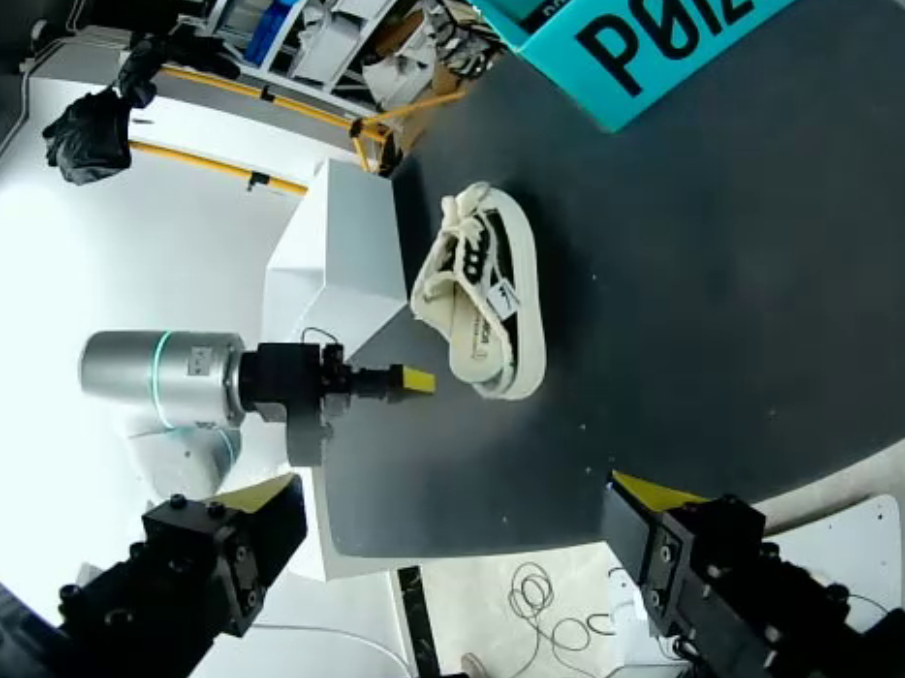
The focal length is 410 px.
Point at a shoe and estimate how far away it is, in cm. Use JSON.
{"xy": [485, 295], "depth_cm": 39.2}
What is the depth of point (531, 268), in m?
0.435
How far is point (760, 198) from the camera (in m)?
0.255
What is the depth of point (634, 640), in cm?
79.8
